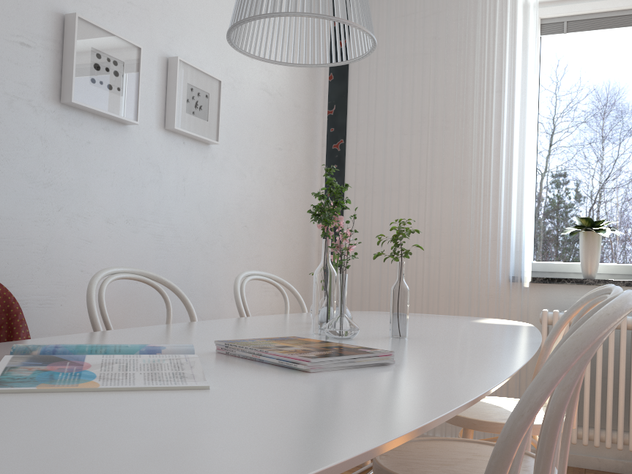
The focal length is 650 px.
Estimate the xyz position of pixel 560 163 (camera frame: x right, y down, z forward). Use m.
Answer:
(1.34, -0.40, 3.54)

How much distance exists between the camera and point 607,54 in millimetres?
3477

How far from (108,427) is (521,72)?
314 centimetres

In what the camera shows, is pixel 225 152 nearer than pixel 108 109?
No

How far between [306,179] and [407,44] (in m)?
0.92

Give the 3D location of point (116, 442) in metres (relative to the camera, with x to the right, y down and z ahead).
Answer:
(-0.18, 0.18, 0.57)

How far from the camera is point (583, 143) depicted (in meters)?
3.50

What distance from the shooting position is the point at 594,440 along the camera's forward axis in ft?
9.67

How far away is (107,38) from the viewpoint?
214 cm

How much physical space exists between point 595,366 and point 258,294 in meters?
1.70

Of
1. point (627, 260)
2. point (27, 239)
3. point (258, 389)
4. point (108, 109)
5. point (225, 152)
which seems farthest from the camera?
point (627, 260)

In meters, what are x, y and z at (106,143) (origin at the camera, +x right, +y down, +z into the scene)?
(-0.70, -0.31, 2.20)

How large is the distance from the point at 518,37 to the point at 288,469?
325cm

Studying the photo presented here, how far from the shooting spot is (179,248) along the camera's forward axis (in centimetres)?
257

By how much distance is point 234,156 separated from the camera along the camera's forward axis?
2946mm

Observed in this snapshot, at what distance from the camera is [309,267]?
146 inches

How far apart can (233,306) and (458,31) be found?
6.13 ft

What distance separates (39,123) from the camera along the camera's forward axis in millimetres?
1942

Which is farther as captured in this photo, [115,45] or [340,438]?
[115,45]

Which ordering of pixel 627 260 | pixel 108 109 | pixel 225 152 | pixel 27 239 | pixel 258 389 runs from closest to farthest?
pixel 258 389 < pixel 27 239 < pixel 108 109 < pixel 225 152 < pixel 627 260

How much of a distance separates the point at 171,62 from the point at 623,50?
240cm

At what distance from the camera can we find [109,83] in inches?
84.5

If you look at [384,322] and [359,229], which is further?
[359,229]
